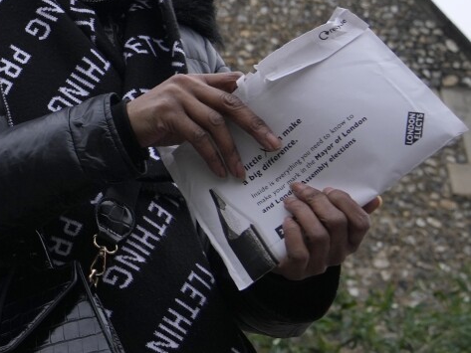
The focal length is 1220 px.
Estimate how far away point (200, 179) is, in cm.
126.1
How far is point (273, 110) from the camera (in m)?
1.23
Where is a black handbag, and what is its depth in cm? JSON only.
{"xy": [26, 316], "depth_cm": 119.0}
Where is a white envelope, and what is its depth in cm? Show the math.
Pixel: (318, 133)
Edge pixels: (201, 226), (404, 65)
Span in pixels = √((404 − 201)² + (226 − 65)²) = 259 px
Actual span ≈ 26.2 cm
Depth = focal length × actual span / span in pixels = 1220 × 26.2 / 259 = 123.4 cm
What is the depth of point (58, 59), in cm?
135.5
